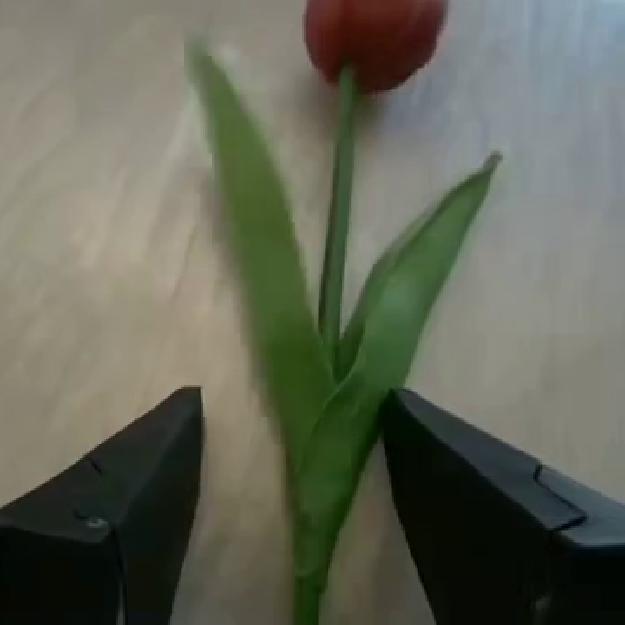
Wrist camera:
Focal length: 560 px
Operator: Where does the leaves at (327, 490) sit relative to the end effector, in its frame, along all three axes?
Robot: 0.5 centimeters right, 0.8 centimeters down, 1.3 centimeters back.
